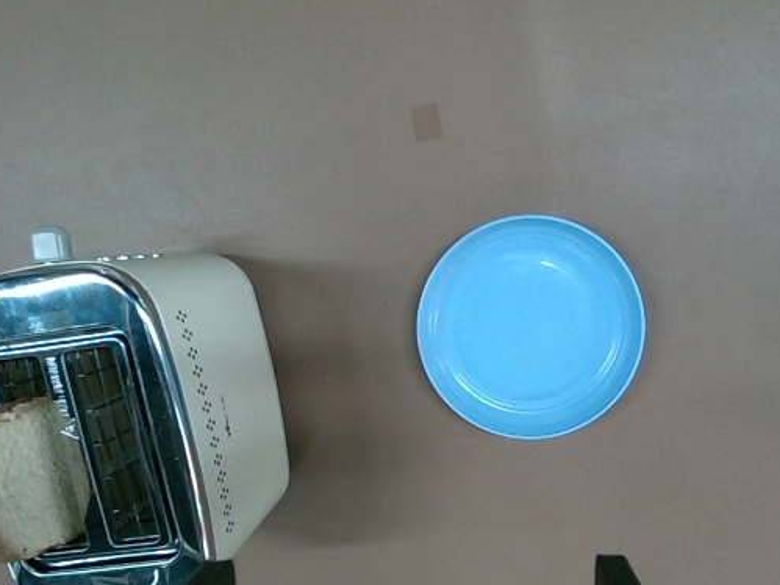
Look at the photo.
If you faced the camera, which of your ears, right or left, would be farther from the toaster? left
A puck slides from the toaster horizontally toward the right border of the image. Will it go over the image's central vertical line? yes
